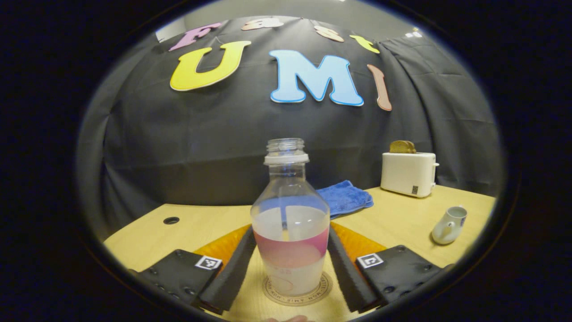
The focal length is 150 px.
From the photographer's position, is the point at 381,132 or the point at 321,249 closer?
the point at 321,249

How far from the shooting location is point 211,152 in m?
0.41

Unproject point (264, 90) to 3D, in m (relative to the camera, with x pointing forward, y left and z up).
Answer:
(0.419, 0.074, 0.283)

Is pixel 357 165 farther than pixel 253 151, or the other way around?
pixel 357 165

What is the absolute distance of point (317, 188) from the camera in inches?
19.52

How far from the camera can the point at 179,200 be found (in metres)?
0.42

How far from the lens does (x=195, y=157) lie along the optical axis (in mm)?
405

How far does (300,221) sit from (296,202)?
0.01 m

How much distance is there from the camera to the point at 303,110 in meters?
0.45

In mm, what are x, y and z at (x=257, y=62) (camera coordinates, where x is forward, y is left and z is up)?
(402, 109, 432)

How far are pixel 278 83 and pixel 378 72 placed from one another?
0.61 meters

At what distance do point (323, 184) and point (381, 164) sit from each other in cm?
30.3

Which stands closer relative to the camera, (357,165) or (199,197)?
(199,197)

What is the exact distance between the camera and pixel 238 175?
1.448 ft

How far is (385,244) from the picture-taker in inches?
7.02

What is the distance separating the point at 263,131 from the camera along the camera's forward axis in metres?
0.43

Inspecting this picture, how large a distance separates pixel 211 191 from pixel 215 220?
127mm
